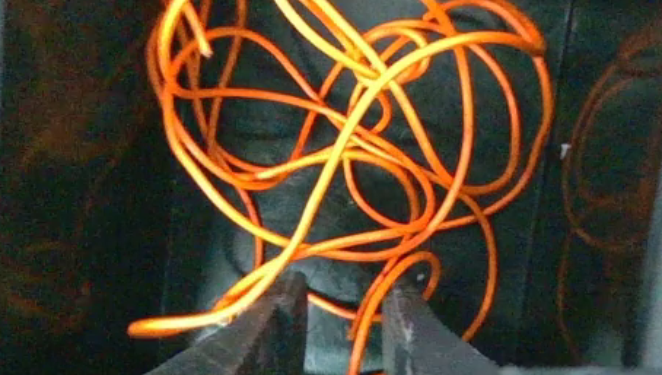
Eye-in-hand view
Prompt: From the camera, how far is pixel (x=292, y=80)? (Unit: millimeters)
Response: 173 mm

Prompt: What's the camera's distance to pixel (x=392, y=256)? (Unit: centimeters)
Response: 16.4 cm

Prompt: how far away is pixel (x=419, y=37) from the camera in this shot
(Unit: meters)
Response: 0.162 m

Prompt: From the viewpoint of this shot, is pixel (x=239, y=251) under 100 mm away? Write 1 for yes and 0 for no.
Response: 0

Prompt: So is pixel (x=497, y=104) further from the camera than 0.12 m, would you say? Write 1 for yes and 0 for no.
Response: 1

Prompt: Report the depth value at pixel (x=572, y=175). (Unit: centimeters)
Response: 13.9 cm

